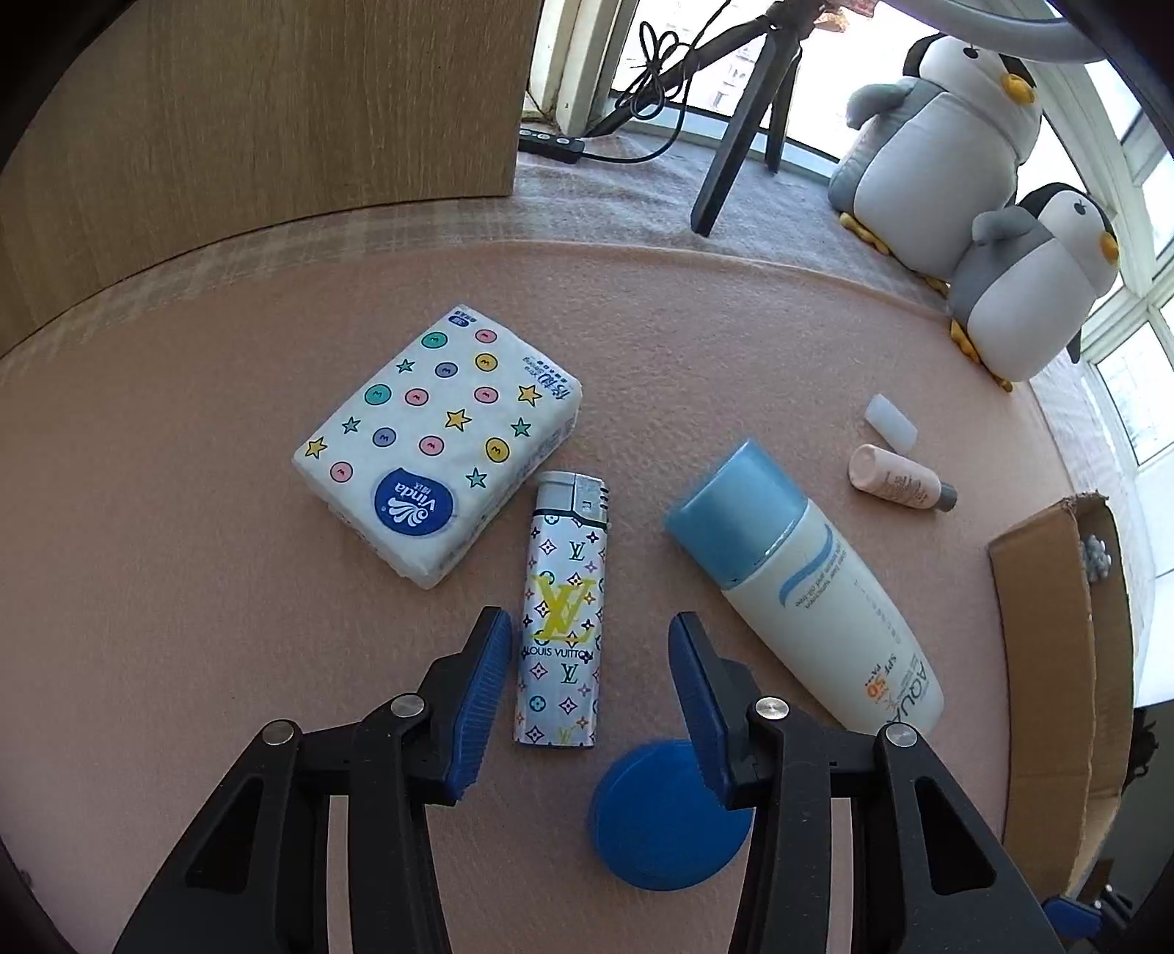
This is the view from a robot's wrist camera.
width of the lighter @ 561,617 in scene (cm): 2
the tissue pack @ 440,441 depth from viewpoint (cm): 12
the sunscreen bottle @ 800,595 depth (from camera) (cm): 12
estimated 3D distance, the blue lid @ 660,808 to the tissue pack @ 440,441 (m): 0.12
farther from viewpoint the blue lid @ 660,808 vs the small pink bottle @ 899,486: small pink bottle
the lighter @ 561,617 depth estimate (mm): 123
